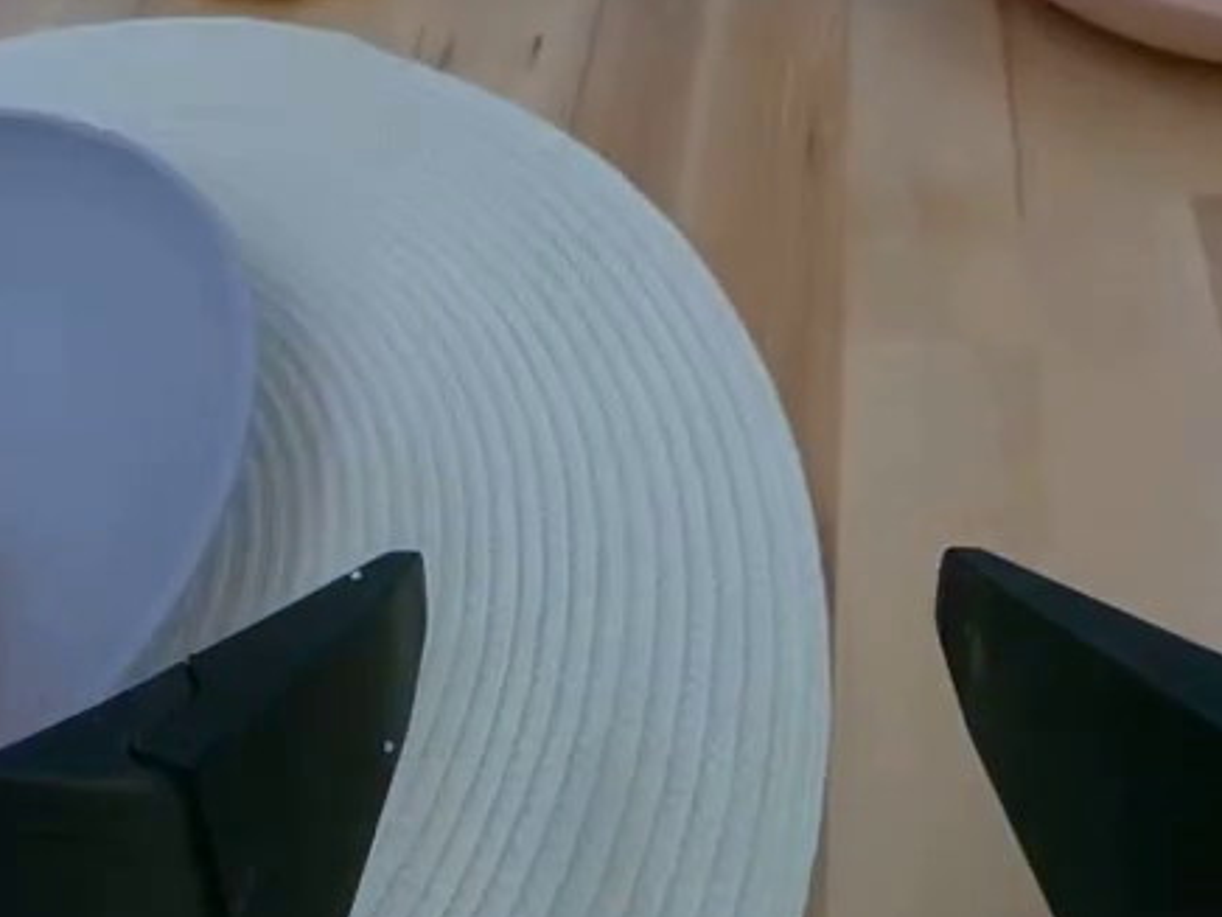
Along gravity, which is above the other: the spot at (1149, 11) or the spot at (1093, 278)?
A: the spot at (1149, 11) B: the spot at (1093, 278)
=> A: the spot at (1149, 11)
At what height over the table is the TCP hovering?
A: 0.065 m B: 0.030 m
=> A: 0.065 m
